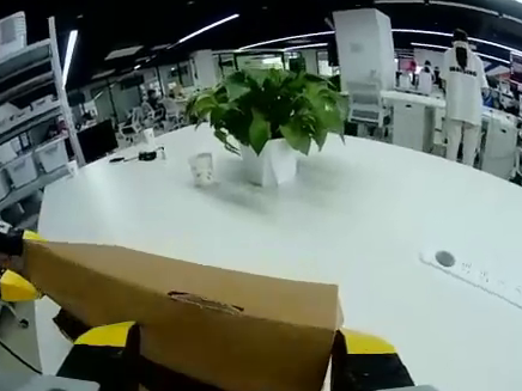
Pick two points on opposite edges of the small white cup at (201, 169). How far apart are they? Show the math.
Actual size ≈ 9.1 cm
Edges: (200, 154), (204, 186)
Apparent size = √((204 - 200)² + (186 - 154)²) = 32 px
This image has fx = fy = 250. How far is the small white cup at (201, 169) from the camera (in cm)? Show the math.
Depth = focal length × actual size / apparent size = 250 × 9.1 / 32 = 71.1 cm
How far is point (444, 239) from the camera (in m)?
0.353
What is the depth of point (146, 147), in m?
1.349
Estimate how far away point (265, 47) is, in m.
5.433
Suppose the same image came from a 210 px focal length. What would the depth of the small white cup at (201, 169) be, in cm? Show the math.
Depth = focal length × actual size / apparent size = 210 × 9.1 / 32 = 59.7 cm
